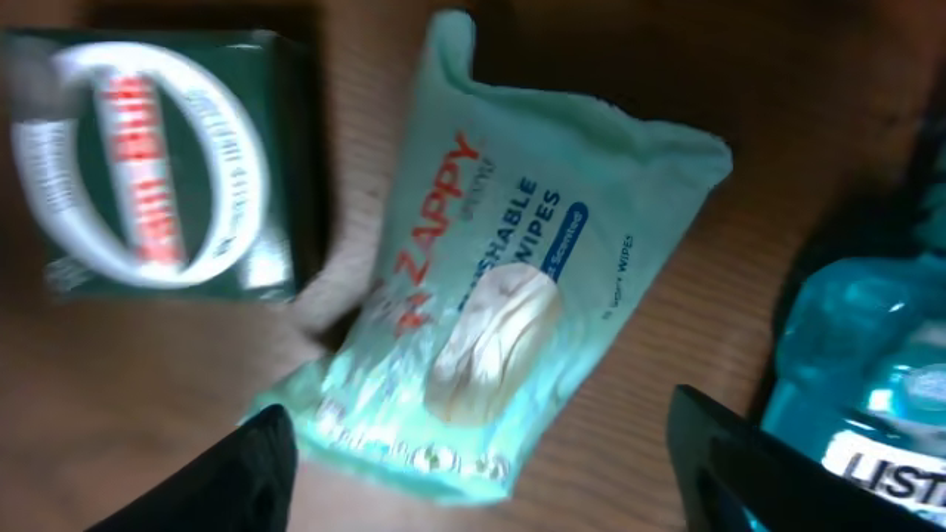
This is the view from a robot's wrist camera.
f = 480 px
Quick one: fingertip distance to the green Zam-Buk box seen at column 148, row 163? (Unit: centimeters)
9.2 centimeters
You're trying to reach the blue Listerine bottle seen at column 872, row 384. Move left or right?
Right
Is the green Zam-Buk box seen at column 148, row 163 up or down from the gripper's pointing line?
Up
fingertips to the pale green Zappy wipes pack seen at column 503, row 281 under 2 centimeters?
No
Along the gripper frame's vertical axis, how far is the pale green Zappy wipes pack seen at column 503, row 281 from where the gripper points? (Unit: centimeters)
Up 2.4 centimeters
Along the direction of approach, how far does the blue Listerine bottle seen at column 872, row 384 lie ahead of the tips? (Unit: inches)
0.7 inches
